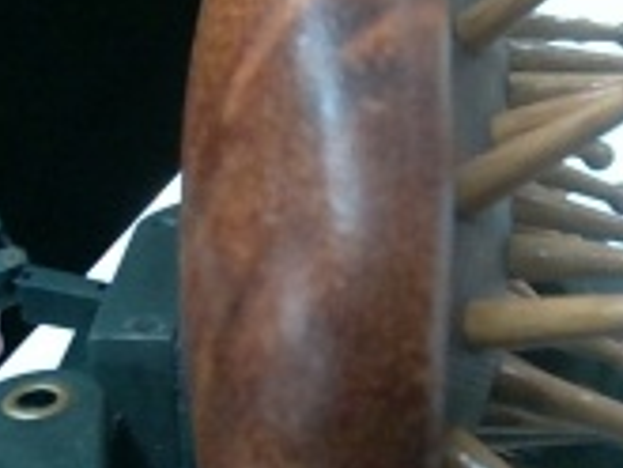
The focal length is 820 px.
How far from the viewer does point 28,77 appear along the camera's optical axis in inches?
46.66

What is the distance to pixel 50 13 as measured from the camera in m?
1.17

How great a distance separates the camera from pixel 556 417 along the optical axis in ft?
0.24

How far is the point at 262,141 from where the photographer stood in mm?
58

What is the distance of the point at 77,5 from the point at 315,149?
122.7cm

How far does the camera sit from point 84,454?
6.6 cm

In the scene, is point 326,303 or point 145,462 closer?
point 326,303

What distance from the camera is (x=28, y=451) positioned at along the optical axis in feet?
0.22

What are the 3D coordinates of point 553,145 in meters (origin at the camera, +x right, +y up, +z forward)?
(0.019, 0.007, 0.065)

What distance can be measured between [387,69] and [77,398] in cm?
4.1

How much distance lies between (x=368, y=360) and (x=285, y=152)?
0.60 inches

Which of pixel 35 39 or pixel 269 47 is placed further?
pixel 35 39

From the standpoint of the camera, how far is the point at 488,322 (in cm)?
6.6

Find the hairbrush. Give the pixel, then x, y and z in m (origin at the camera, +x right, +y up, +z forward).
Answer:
(307, 247), at (0.000, -0.001, 0.055)

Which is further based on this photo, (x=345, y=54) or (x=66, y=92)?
(x=66, y=92)

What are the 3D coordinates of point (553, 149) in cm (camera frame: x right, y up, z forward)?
(1.9, 0.7, 6.5)

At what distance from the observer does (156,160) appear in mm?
1342
